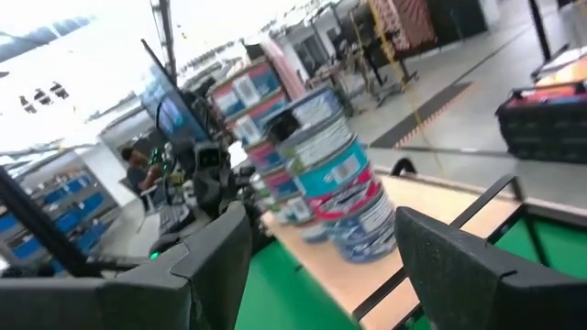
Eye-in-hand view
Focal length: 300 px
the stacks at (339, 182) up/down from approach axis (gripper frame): down by 64 millimeters
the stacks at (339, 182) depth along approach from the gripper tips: 179 millimeters
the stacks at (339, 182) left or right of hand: right
